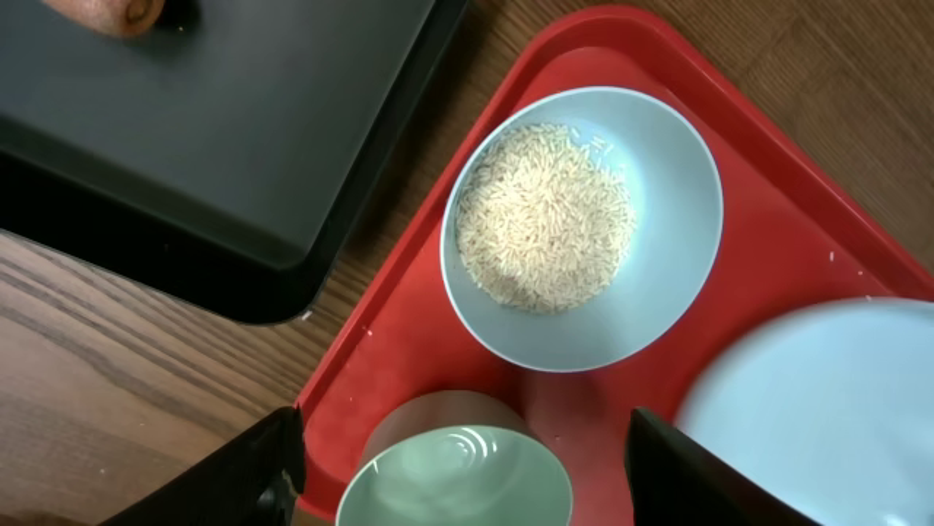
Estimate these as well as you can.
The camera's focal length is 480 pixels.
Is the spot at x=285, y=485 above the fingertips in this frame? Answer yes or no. No
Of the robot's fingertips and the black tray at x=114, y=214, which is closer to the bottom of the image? The robot's fingertips
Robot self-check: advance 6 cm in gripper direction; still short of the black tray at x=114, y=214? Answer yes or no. Yes
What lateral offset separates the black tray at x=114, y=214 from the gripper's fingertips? 0.149 m to the left
